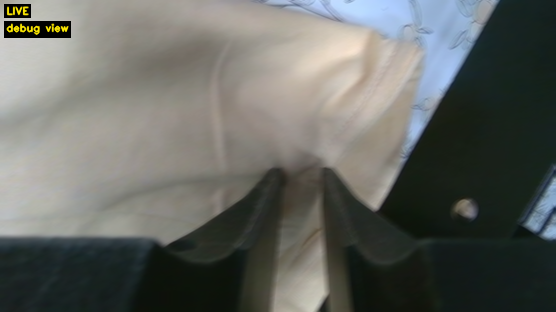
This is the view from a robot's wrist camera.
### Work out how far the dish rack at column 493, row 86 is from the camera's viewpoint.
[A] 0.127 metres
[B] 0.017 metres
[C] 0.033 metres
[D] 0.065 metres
A

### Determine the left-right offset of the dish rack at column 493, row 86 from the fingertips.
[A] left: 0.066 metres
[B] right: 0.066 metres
B

